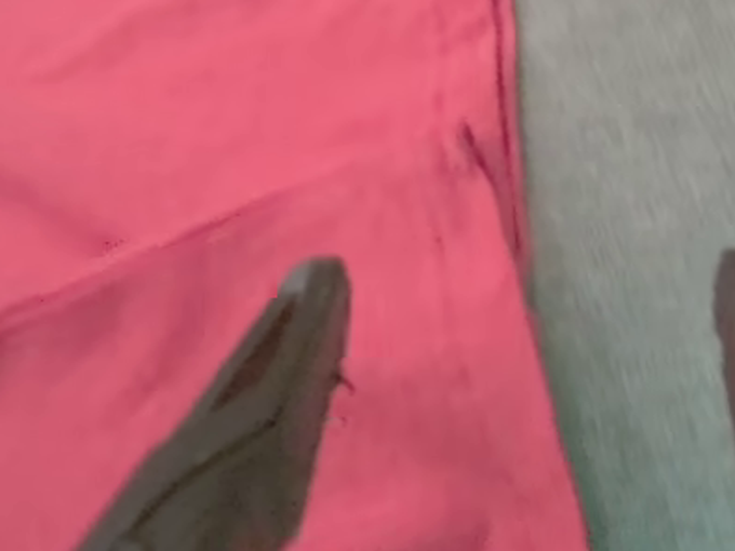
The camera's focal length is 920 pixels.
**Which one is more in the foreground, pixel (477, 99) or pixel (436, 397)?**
pixel (436, 397)

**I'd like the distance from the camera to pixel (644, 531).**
~149 millimeters

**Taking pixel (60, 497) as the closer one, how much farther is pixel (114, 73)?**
~56 millimeters

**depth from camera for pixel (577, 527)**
~143 millimeters

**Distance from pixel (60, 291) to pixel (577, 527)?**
~116 millimeters

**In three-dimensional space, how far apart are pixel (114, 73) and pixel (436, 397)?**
~134 millimeters

